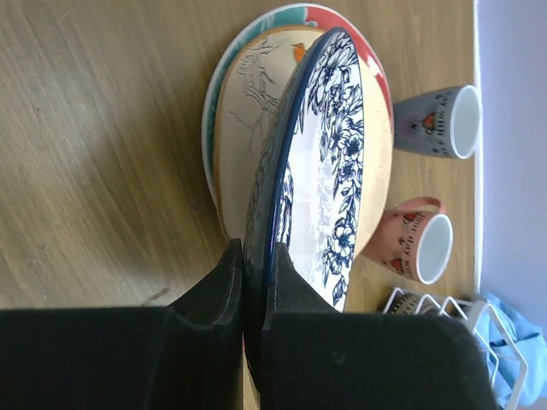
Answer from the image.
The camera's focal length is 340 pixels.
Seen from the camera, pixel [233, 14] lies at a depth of 25 centimeters.
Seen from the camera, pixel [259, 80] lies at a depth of 22 centimeters.
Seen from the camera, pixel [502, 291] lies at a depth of 64 centimeters.
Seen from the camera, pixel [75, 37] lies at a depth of 19 centimeters.
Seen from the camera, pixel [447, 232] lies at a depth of 33 centimeters.
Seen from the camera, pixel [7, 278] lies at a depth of 19 centimeters.
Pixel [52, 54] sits 18 centimeters from the camera.
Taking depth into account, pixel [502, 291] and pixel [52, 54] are 77 centimeters apart.
